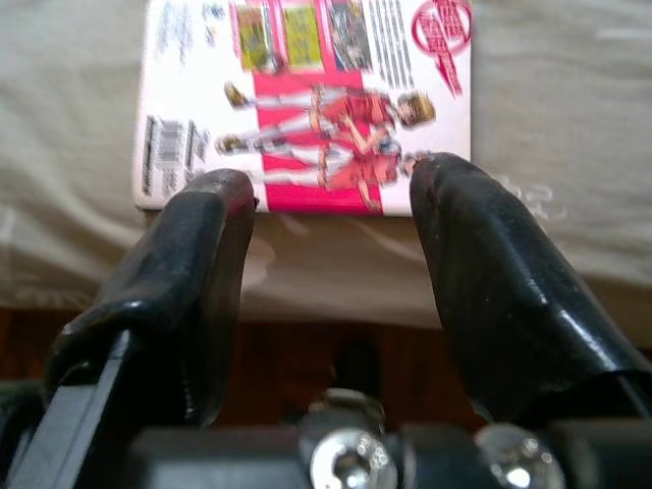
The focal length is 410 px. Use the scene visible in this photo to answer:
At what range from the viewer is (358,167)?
25.1 centimetres

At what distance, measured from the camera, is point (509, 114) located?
0.26 metres

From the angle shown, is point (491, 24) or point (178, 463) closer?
point (178, 463)

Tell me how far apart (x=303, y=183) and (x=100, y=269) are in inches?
6.59

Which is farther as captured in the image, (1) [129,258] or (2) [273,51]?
(2) [273,51]

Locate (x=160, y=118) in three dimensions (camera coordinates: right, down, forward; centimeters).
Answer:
(-10.9, -8.4, 27.5)

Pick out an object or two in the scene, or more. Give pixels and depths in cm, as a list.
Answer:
- magazine (306, 96): 26.1 cm

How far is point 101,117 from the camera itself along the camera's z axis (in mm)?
283

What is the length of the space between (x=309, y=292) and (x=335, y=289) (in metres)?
0.02

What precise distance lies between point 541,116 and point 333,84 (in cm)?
13.3

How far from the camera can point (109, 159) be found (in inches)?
11.01

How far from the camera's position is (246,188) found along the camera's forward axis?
0.295 feet

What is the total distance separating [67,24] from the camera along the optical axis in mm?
296

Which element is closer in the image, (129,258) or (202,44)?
(129,258)

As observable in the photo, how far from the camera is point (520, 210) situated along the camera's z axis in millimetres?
68

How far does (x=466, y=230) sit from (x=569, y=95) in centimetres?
24.4

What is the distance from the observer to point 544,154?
0.822ft

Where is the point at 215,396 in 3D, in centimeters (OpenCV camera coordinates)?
(-1.8, 2.7, 7.1)
